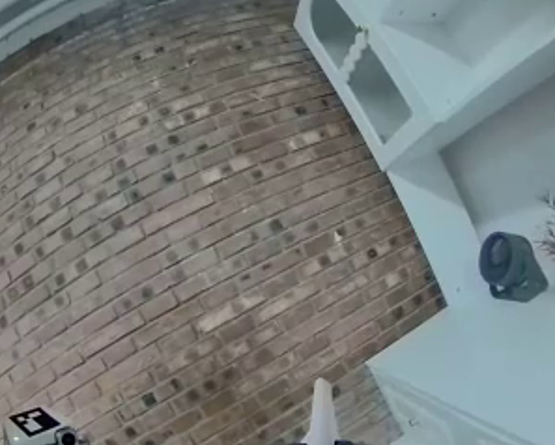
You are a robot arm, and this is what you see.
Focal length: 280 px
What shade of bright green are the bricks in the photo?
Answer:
They aren't green; they're brownish-red.
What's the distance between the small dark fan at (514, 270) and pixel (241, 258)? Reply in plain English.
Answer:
That's roughly 31 inches.
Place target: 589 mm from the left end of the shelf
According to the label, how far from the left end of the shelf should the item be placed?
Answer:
589 mm
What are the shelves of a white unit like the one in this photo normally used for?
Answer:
They are used for storing or displaying things.
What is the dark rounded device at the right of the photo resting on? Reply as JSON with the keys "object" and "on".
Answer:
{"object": "dark rounded device", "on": "white surface"}
